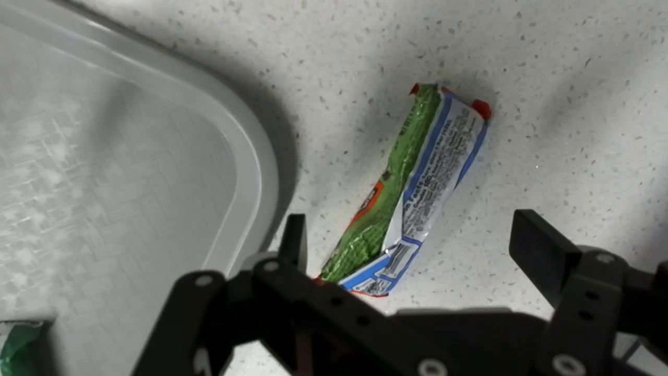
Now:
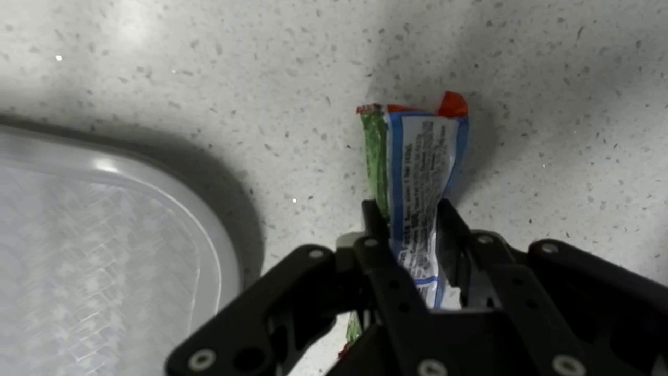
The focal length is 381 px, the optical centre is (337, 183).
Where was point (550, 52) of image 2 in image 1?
[562, 73]
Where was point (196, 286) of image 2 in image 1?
[228, 211]
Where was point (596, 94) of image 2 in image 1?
[588, 116]
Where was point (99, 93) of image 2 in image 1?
[190, 16]
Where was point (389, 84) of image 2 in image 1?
[434, 68]
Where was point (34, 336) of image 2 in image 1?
[63, 229]
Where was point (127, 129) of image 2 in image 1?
[205, 54]
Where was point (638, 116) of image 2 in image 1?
[615, 142]
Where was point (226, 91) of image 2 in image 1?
[300, 41]
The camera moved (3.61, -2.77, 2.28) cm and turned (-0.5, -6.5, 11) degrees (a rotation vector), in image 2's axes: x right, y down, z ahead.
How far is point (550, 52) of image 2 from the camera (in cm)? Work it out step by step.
Same point in image 1: (562, 73)
Lens distortion: small
With the camera's turn undone = (562, 73) rotated by (0.5, 6.5, -11) degrees = (597, 12)
Disparity in x = 597 − 550 = 47 px
Pixels from centre = 597 − 337 = 260 px
Depth = (focal length × move right − pixels from centre × move ahead) ÷ disparity = (381 × 3.61 − 260 × 2.28) ÷ 47 = (1375.41 − 592.8) ÷ 47 = 782.61 ÷ 47 = 16.7 cm
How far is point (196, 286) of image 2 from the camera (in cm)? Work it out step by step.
Same point in image 1: (228, 211)
Lens distortion: small
With the camera's turn undone = (228, 211) rotated by (0.5, 6.5, -11) degrees = (280, 223)
Disparity in x = 280 − 196 = 84 px
Pixels from centre = 280 − 337 = -57 px
Depth = (focal length × move right − pixels from centre × move ahead) ÷ disparity = (381 × 3.61 − (-57) × 2.28) ÷ 84 = (1375.41 − (-129.96)) ÷ 84 = 1505.37 ÷ 84 = 17.9 cm
